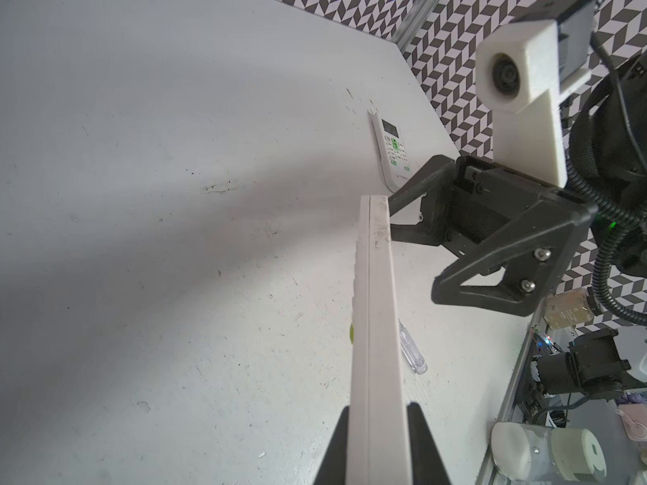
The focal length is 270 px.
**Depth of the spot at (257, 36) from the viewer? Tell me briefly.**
437 millimetres, roughly.

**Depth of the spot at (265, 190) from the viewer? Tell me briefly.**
321 millimetres, roughly.

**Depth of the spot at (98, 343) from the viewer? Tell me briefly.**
200 millimetres, roughly.

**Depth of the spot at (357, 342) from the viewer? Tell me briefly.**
75 millimetres, roughly.

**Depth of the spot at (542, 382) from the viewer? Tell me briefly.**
413 millimetres, roughly.

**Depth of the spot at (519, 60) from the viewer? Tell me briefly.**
118 millimetres, roughly.

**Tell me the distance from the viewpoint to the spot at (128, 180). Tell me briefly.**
Maybe 257 millimetres.

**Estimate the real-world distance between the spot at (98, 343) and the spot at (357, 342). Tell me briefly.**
Around 201 millimetres, point to point.

